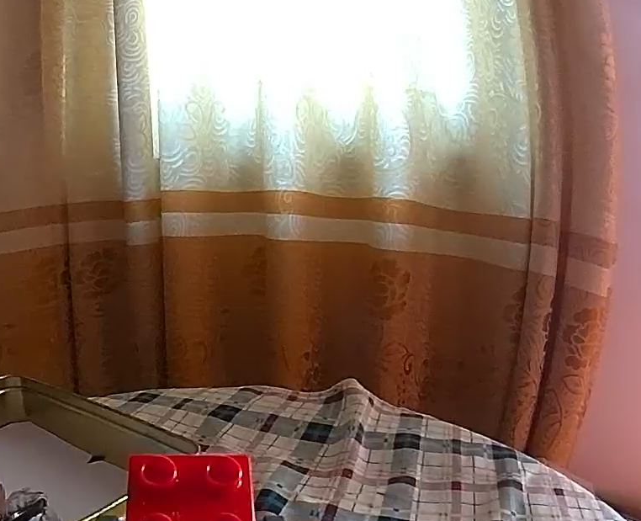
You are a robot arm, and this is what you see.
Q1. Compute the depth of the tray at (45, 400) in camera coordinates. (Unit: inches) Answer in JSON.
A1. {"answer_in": 13.1}

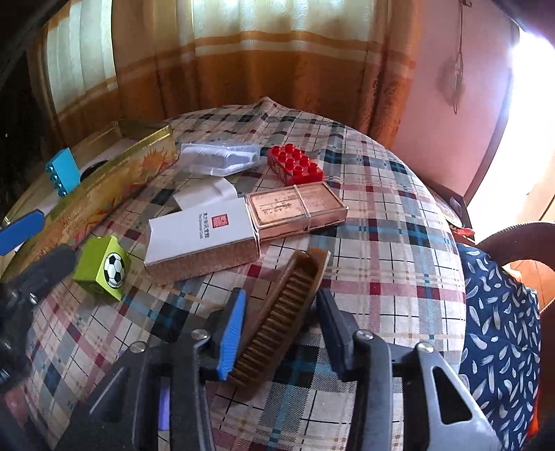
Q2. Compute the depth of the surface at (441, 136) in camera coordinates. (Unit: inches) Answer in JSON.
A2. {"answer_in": 21.1}

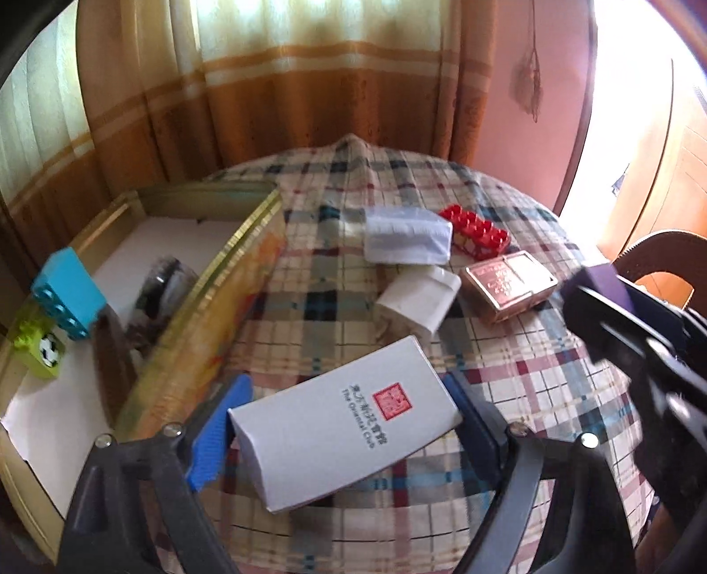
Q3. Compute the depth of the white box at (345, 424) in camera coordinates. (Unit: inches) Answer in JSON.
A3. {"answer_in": 3.2}

